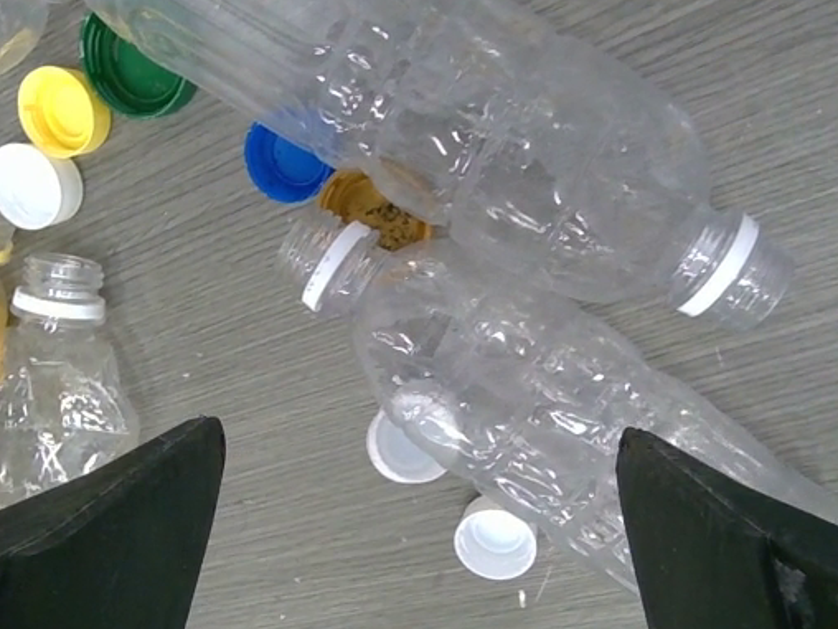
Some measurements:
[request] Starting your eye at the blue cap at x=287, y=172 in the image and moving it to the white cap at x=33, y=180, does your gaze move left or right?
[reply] left
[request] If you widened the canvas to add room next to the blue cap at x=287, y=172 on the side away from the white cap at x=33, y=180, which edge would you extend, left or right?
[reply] right
